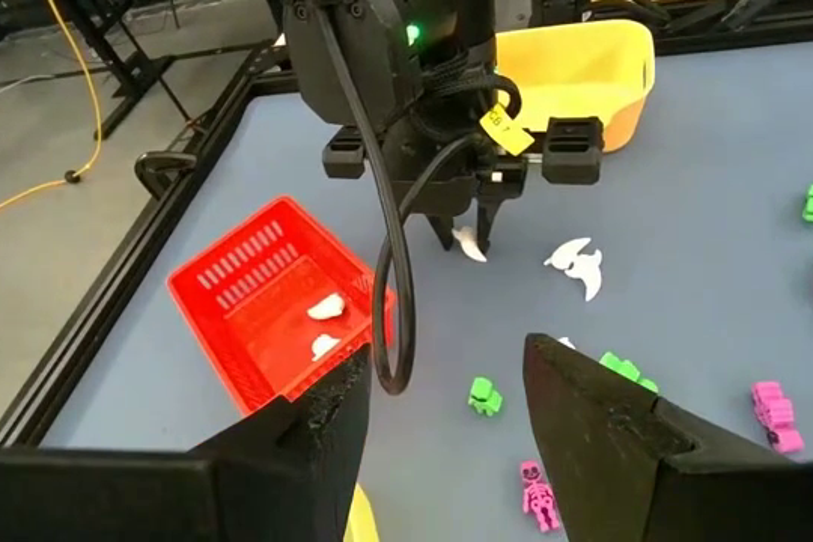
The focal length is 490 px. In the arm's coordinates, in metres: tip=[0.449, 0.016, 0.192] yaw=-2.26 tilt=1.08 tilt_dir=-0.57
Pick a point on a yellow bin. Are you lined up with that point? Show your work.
Yellow bin: pixel (578, 66)
Where the gripper would land if lowered straight down: below the image
Offset right in the image ≈ 0.127 m
Offset up in the image ≈ 0.376 m
Image right, in the arm's axes = (cos(yaw), sin(yaw)) = (cos(-2.26), sin(-2.26)) = (-0.636, -0.772)
Image up, in the arm's axes = (-sin(yaw), cos(yaw)) = (0.772, -0.636)
Move = offset right * image right + offset up * image up = 0.127 * (-0.636, -0.772) + 0.376 * (0.772, -0.636) = (0.210, -0.337) m
Target = tip + move = (0.449, 0.016) + (0.210, -0.337) = (0.659, -0.321) m
Distance to move = sqrt(0.210^2 + (-0.337)^2) = 0.397 m
Lined up (within 0.02 m)? 0.397 >= 0.02, so no
